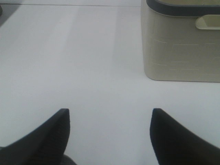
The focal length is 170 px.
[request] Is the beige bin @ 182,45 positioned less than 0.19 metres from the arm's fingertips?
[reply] No.
